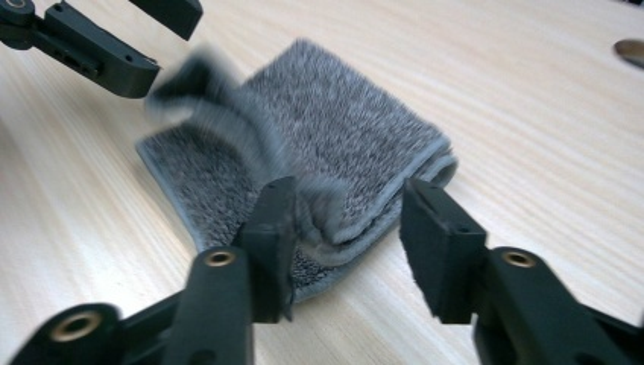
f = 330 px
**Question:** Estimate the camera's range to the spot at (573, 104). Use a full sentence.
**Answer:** Looking through the camera, the spot at (573, 104) is about 9.6 inches away.

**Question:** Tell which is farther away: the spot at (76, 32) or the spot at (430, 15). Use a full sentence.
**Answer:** Looking at the spot at (76, 32) and the spot at (430, 15), the one further back is the spot at (430, 15).

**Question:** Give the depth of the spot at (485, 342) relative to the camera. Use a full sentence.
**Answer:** The camera sees the spot at (485, 342) at a depth of 2.7 inches.

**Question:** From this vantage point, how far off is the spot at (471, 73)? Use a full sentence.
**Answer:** The camera is separated from the spot at (471, 73) by 10.4 inches.

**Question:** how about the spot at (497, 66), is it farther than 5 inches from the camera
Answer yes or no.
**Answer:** Yes.

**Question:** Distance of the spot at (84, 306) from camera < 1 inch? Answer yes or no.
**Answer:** No.

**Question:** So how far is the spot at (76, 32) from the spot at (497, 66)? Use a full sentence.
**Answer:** Measured in 3D, the distance from the spot at (76, 32) to the spot at (497, 66) is 11.4 inches.

